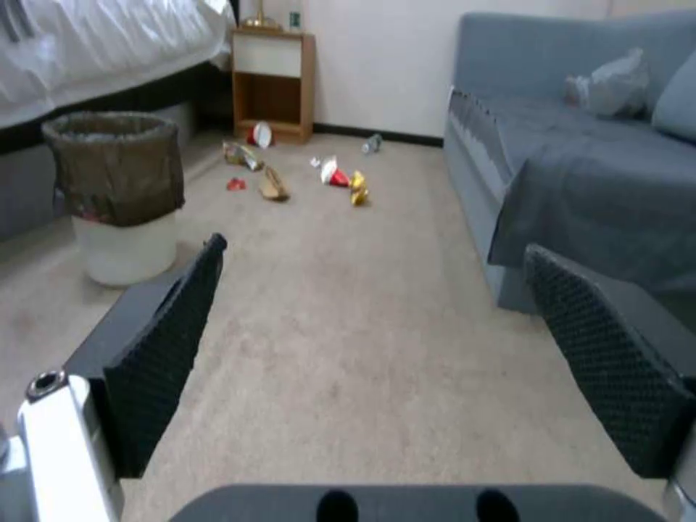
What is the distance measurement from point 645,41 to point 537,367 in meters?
1.137

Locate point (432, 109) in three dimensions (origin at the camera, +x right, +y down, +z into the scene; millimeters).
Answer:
(483, -650, 2050)

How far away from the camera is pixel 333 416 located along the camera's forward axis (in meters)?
0.559

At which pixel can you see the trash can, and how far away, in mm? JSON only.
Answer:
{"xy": [119, 195], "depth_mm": 711}

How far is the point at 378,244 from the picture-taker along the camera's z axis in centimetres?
105.1

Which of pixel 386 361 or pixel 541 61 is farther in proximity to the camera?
pixel 541 61

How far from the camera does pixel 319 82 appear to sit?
206.6 cm

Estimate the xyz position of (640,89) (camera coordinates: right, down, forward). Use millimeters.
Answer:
(944, -412, 1135)

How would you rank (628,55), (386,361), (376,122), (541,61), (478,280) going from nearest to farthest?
(386,361)
(478,280)
(628,55)
(541,61)
(376,122)

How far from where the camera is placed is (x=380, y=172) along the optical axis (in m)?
1.632

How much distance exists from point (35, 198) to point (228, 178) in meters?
0.600

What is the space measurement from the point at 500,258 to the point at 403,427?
0.353 metres

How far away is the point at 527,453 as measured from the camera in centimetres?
51.5

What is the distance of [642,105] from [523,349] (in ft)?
3.062

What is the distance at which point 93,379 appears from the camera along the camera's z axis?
68mm

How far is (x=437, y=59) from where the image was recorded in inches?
76.91

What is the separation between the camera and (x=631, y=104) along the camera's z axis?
3.795 ft

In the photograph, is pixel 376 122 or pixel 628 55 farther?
pixel 376 122
